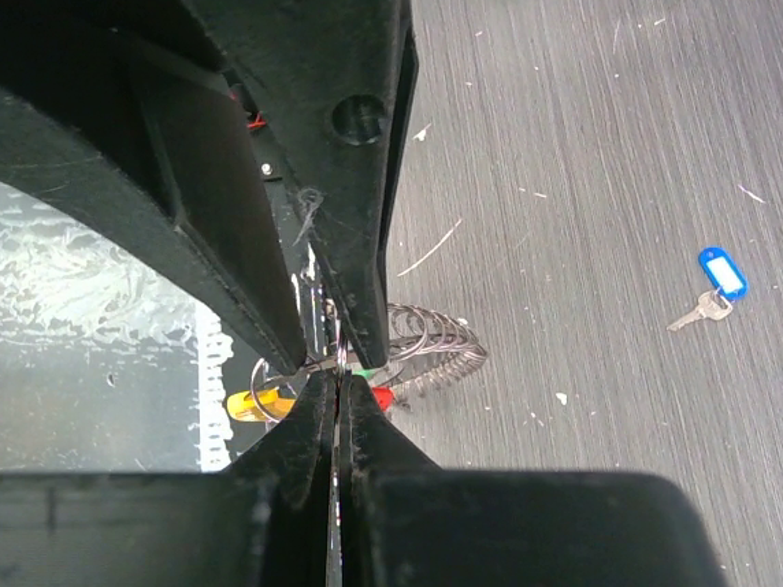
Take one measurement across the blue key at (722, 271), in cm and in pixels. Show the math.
True size ≈ 4.8 cm
Edges: (706, 249), (741, 297)
Size in pixels = √((741 - 706)² + (297 - 249)²) = 59 px
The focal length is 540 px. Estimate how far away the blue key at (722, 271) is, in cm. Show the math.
Distance from the camera = focal length × true size / size in pixels = 540 × 4.8 / 59 = 43.9 cm
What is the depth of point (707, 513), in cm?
42.0
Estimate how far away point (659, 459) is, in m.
0.433
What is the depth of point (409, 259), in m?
0.504
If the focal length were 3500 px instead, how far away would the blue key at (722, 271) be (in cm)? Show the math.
Distance from the camera = focal length × true size / size in pixels = 3500 × 4.8 / 59 = 284.7 cm
